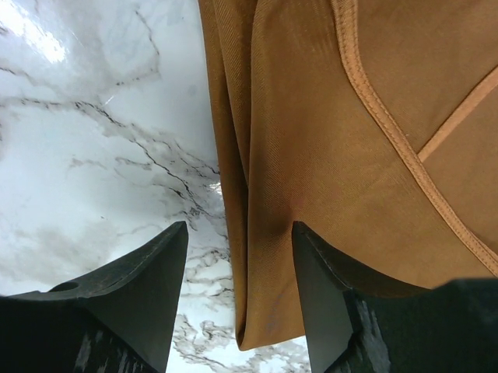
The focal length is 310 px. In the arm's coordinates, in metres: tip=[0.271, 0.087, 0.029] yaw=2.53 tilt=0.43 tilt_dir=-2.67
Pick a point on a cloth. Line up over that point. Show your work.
Cloth: at (355, 106)
Spot straight below the gripper: (235, 217)
Gap right in the picture ≈ 0.059 m
Gap up in the picture ≈ 0.054 m
Picture right, in the arm's axes = (cos(yaw), sin(yaw)) = (cos(2.53), sin(2.53)) = (-0.819, 0.574)
Picture up, in the arm's axes = (-sin(yaw), cos(yaw)) = (-0.574, -0.819)
Move = gap right × picture right + gap up × picture up = 0.059 × (-0.819, 0.574) + 0.054 × (-0.574, -0.819) = (-0.079, -0.010) m
Goal = tip + move = (0.271, 0.087) + (-0.079, -0.010) = (0.192, 0.077) m
Distance to move = √((-0.079)² + (-0.010)²) = 0.080 m
Lined up before the move (within 0.02 m)? 0.080 ≥ 0.02, so no
